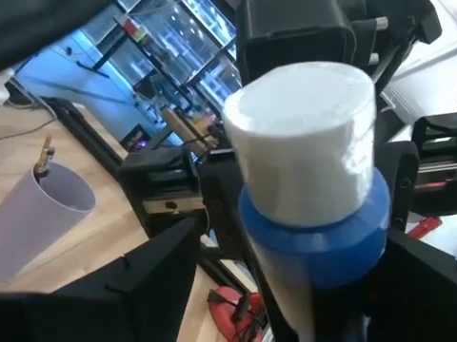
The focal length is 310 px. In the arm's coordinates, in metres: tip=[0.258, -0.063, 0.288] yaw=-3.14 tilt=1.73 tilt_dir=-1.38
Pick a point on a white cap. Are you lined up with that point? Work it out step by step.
White cap: at (307, 147)
Going straight down, the gripper lands: below the picture
Error right in the picture ≈ -0.022 m
Error up in the picture ≈ -0.052 m (measured parallel to the ground, though from here the point appears above the landing spot)
Picture right, in the arm's axes = (cos(yaw), sin(yaw)) = (cos(-3.14), sin(-3.14)) = (-1.000, -0.002)
Picture up, in the arm's axes = (-sin(yaw), cos(yaw)) = (0.002, -1.000)
Move = error right × picture right + error up × picture up = -0.022 × (-1.000, -0.002) + (-0.052) × (0.002, -1.000) = (0.022, 0.052) m
New position = tip + move = (0.258, -0.063) + (0.022, 0.052) = (0.280, -0.011) m
Distance to move = √(0.022² + 0.052²) = 0.056 m
Lined up (within 0.02 m)? 0.056 ≥ 0.02, so no
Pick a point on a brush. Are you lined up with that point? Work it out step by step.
Brush: at (43, 156)
Going straight down, the gripper lands: below the picture
Error right in the picture ≈ -0.170 m
Error up in the picture ≈ 0.218 m
Picture right, in the arm's axes = (cos(yaw), sin(yaw)) = (cos(-3.14), sin(-3.14)) = (-1.000, -0.002)
Picture up, in the arm's axes = (-sin(yaw), cos(yaw)) = (0.002, -1.000)
Move = error right × picture right + error up × picture up = -0.170 × (-1.000, -0.002) + 0.218 × (0.002, -1.000) = (0.170, -0.218) m
New position = tip + move = (0.258, -0.063) + (0.170, -0.218) = (0.428, -0.281) m
Distance to move = √(0.170² + (-0.218)²) = 0.276 m
Lined up (within 0.02 m)? 0.276 ≥ 0.02, so no
